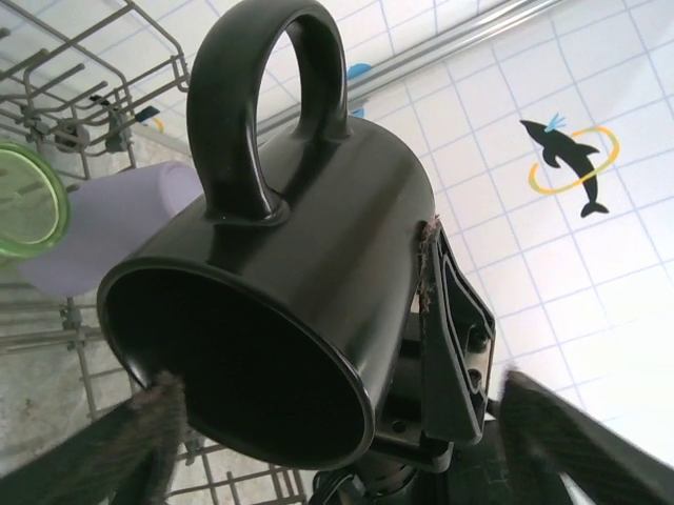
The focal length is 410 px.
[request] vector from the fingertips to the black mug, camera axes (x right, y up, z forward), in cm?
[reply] (-0.6, 3.6, 0.3)
